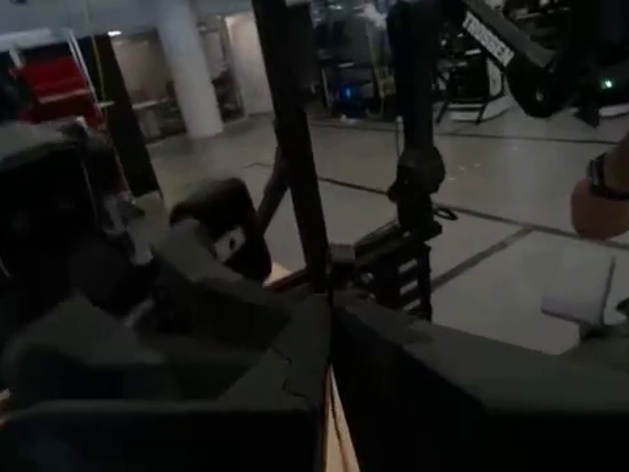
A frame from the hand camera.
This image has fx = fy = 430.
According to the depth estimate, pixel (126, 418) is 0.036 m from the camera.
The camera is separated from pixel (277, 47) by 0.549 m.
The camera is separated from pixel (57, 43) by 3.620 m.
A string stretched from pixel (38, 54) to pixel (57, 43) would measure 0.181 m.
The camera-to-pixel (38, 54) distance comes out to 3.570 m.
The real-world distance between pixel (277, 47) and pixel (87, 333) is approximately 0.499 m.
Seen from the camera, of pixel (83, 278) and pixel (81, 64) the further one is pixel (81, 64).
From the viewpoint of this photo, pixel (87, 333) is 0.133 m away.
